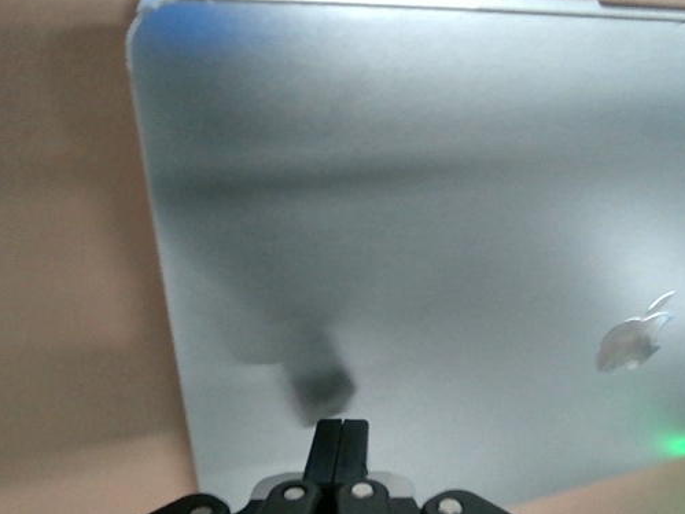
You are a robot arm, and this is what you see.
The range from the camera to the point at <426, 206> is 161 millimeters.
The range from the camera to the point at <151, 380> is 170 millimeters.
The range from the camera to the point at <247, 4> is 125 millimeters.
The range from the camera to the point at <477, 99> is 150 millimeters.
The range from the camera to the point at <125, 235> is 147 millimeters.
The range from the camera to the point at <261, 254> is 154 millimeters.
